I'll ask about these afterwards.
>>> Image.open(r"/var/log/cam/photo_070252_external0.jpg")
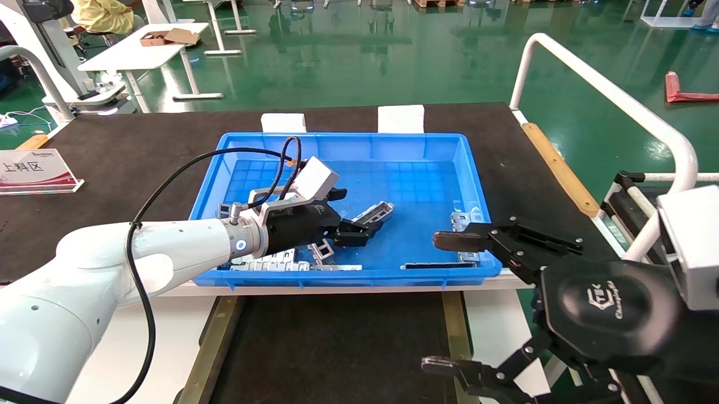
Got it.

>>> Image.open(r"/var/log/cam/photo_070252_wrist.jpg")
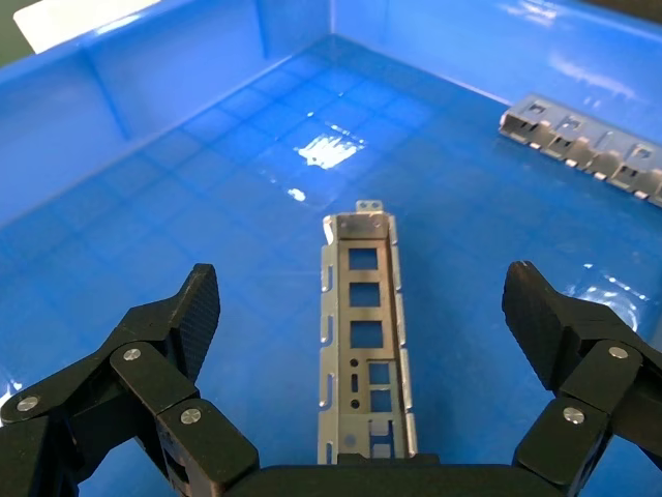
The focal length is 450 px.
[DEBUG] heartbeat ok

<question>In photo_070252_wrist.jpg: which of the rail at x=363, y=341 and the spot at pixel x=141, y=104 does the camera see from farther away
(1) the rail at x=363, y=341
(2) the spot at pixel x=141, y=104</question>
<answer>2</answer>
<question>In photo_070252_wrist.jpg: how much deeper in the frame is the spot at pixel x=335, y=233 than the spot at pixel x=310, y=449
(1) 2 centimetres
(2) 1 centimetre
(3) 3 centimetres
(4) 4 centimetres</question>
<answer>4</answer>
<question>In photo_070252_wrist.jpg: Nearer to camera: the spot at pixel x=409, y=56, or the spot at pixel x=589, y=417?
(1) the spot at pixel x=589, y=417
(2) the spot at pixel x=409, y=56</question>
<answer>1</answer>
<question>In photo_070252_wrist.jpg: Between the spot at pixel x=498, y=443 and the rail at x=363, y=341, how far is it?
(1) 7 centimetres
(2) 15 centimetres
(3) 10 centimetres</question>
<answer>1</answer>
